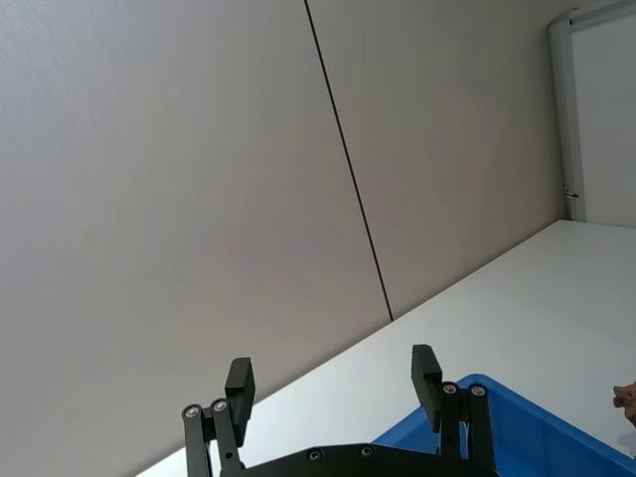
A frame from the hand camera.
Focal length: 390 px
Please report the distance between the lens and the point at column 228, row 213. (in cm) Tell me briefly.
I'd say 47.0 centimeters.
How far into the scene is the point at column 207, row 338, counting from the camera (cm)? Tell me briefly.
I'd say 47.9 centimeters.
Please tell me the depth of the point at column 170, row 175 as seen from the camera. (in cm) Tell me briefly.
Depth: 43.5 centimeters.
The point at column 20, row 453 is how far from the camera (cm)? Tell me briefly.
I'd say 39.9 centimeters.
How far away does the point at column 318, row 303 sit from the point where this was shot (cm)? Tell me briefly.
Around 54.6 centimeters.
Checking: how far is the point at column 319, row 373 from my camera right now (cm)? Tell me briefly.
The camera is 53.2 centimeters from the point at column 319, row 373.
